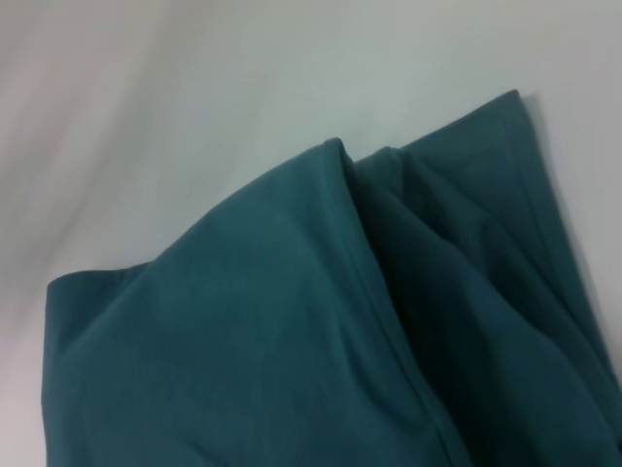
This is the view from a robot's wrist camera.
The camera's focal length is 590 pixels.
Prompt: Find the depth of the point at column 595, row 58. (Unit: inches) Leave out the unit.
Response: 10.1

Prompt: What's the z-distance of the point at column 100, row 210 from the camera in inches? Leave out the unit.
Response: 17.2

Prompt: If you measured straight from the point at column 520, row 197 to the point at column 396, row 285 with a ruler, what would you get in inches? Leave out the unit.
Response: 2.5

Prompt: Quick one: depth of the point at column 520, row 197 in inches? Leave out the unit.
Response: 9.8

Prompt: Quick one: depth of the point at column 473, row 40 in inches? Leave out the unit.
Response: 11.7

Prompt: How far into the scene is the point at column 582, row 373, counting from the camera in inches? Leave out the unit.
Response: 8.4

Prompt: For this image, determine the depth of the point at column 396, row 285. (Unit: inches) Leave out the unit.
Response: 9.8

